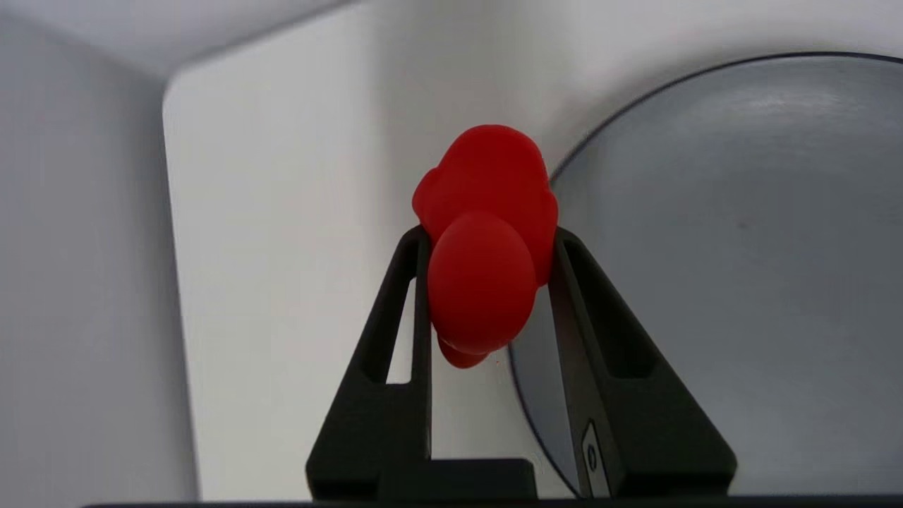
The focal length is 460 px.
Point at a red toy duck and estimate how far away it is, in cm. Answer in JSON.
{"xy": [484, 200], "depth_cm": 10.7}
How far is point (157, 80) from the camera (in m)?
0.340
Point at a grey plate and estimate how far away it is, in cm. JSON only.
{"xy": [729, 191], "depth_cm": 20.7}
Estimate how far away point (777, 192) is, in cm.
20.2
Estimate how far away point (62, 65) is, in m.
0.283
